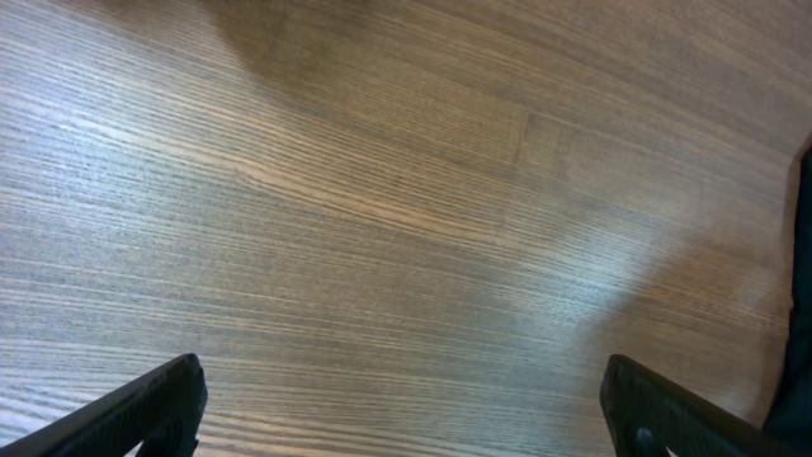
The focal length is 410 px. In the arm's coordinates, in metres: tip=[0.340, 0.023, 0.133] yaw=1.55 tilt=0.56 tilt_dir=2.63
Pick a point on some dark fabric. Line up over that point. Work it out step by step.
Dark fabric: at (788, 424)
Spot straight below the gripper: (330, 296)
Error right in the picture ≈ 0.385 m
Error up in the picture ≈ -0.119 m
Picture right, in the arm's axes = (cos(yaw), sin(yaw)) = (cos(1.55), sin(1.55)) = (0.021, 1.000)
Picture up, in the arm's axes = (-sin(yaw), cos(yaw)) = (-1.000, 0.021)
Move = error right × picture right + error up × picture up = 0.385 × (0.021, 1.000) + (-0.119) × (-1.000, 0.021) = (0.127, 0.383) m
Target = tip + move = (0.340, 0.023) + (0.127, 0.383) = (0.467, 0.406) m
Length of the move = √(0.127² + 0.383²) = 0.404 m
Lined up before the move (within 0.02 m)? 0.404 ≥ 0.02, so no
